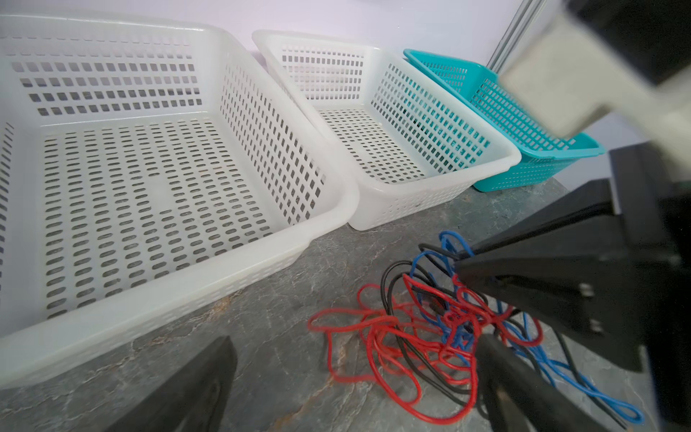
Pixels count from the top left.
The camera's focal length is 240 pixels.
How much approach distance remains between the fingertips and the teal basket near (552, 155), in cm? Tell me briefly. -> The approach-axis offset between the TCP and the teal basket near (552, 155) is 28 cm.
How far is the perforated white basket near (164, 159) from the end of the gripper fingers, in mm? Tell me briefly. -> From the fingertips, the distance to the perforated white basket near (164, 159) comes to 315 mm.
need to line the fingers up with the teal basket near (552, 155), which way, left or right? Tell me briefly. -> With respect to the fingers, the teal basket near (552, 155) is located on the right.
